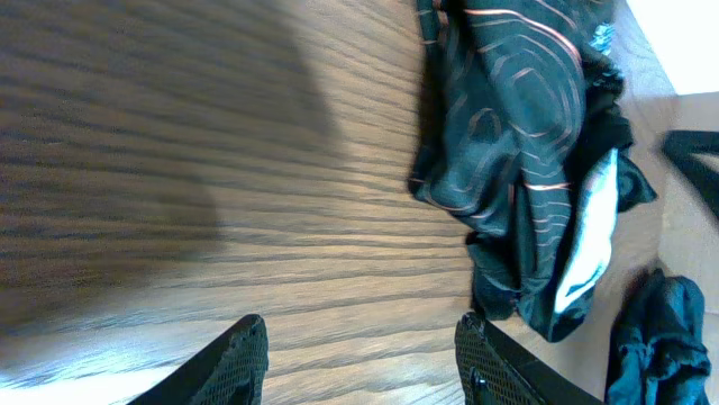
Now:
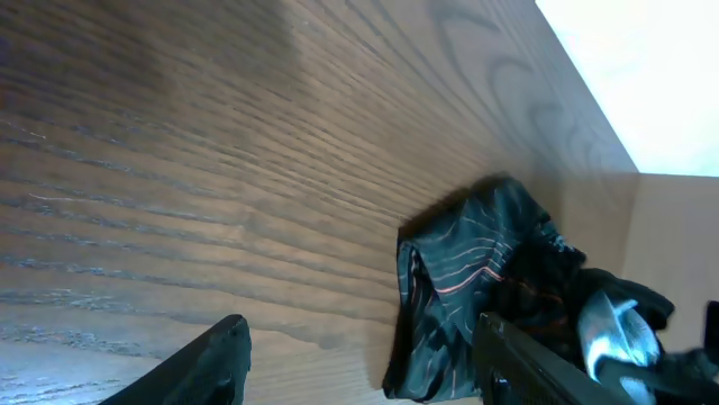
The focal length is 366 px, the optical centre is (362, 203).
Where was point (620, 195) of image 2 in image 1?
[658, 126]
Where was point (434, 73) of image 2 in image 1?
out of view
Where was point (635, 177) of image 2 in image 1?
[673, 99]
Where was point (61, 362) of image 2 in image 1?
out of view
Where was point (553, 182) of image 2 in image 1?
hidden
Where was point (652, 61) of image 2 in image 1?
out of view
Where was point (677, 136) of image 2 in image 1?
out of view
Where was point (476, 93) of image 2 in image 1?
out of view
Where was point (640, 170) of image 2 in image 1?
[679, 93]
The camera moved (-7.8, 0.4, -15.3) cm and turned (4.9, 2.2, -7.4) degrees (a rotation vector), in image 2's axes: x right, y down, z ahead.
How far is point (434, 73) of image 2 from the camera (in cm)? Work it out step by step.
In image 1: out of view, so can't triangulate
Depth ≈ 27.9 cm
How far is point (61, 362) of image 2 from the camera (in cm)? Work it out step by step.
In image 1: out of view, so can't triangulate
Depth ≈ 13.9 cm
